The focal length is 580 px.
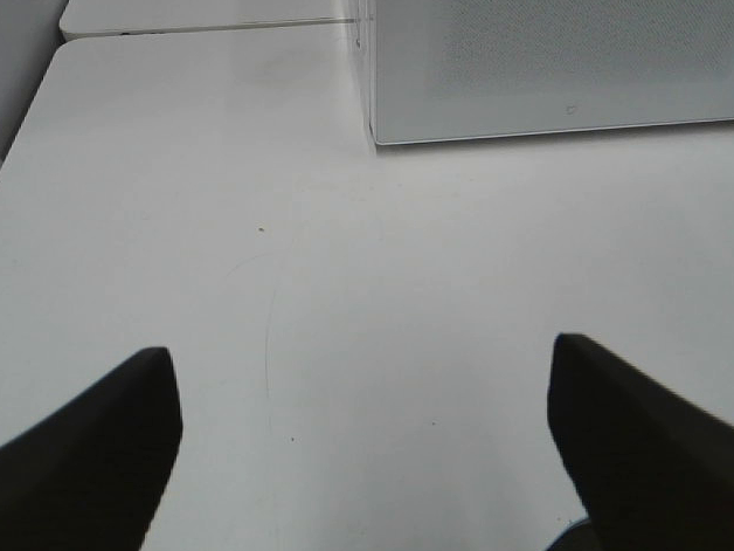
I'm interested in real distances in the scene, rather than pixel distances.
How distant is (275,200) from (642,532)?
1.490ft

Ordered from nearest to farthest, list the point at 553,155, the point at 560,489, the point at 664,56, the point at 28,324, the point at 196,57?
the point at 560,489 → the point at 28,324 → the point at 664,56 → the point at 553,155 → the point at 196,57

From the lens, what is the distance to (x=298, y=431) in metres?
0.384

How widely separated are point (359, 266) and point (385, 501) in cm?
18.2

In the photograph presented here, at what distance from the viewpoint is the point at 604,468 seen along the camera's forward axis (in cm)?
10.2

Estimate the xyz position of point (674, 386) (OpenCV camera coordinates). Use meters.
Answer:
(0.208, 0.075, 0.397)

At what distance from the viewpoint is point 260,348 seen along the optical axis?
0.422 m

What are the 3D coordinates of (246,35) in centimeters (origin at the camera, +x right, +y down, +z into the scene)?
(-14.5, -28.8, 68.4)

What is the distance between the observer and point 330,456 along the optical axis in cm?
37.3

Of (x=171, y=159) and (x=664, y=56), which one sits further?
(x=171, y=159)

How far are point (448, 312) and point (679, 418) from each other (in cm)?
35.0

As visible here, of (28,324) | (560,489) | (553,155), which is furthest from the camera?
(553,155)

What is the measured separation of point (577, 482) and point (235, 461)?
11.74 inches

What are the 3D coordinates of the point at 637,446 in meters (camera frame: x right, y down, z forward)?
(0.041, 0.026, 0.090)

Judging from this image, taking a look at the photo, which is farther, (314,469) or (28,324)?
(28,324)

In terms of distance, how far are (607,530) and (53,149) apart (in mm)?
603

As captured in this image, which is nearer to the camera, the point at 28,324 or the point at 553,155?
the point at 28,324

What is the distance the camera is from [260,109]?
0.596 meters

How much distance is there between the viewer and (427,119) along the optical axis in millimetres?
514

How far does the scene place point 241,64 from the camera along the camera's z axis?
0.646m

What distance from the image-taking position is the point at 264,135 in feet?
1.871

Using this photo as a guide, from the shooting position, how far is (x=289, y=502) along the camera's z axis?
357 mm

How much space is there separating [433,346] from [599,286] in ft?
0.464
